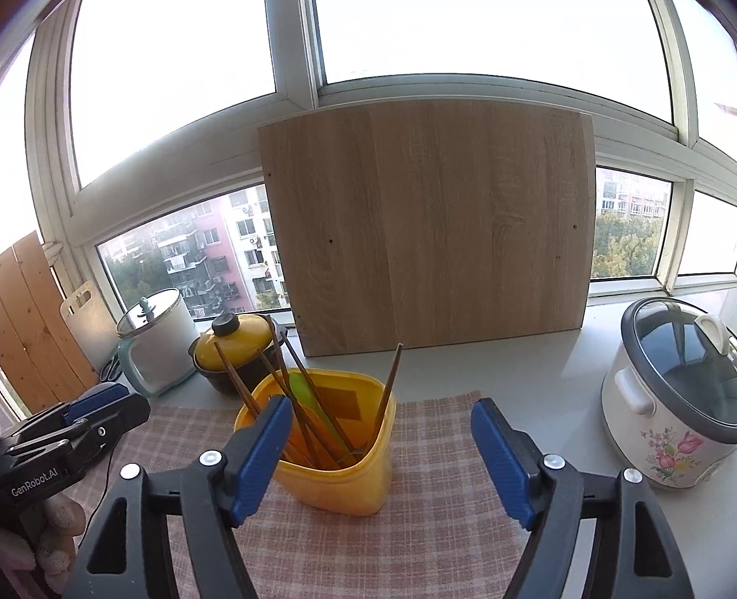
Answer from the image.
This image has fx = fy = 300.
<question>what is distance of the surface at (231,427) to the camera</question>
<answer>412 millimetres</answer>
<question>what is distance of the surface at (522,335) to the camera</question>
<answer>508 millimetres</answer>
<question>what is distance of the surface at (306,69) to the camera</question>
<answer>365 millimetres</answer>
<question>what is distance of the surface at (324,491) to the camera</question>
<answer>229 millimetres</answer>
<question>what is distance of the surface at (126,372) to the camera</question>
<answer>414 millimetres</answer>
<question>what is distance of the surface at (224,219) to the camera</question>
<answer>565 millimetres</answer>
